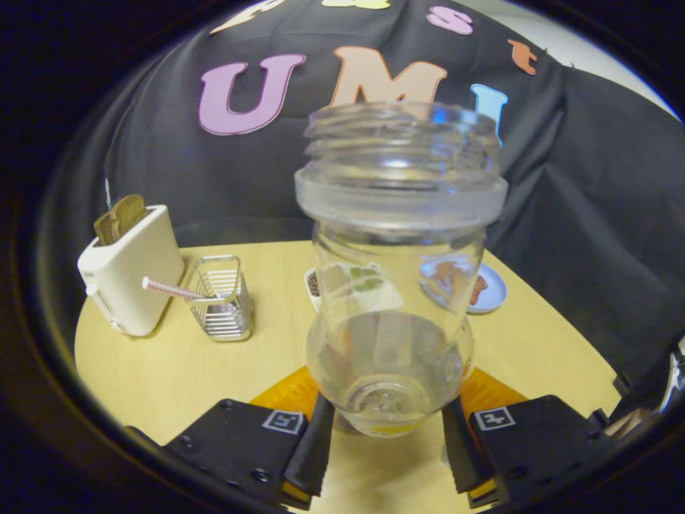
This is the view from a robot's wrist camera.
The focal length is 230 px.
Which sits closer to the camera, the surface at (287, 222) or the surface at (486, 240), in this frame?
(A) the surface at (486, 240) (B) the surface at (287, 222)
(B)
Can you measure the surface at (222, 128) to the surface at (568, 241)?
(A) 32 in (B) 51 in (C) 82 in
(B)
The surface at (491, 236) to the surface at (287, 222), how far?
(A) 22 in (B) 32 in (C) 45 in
(B)
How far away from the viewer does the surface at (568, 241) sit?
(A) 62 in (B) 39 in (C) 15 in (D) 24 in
(D)
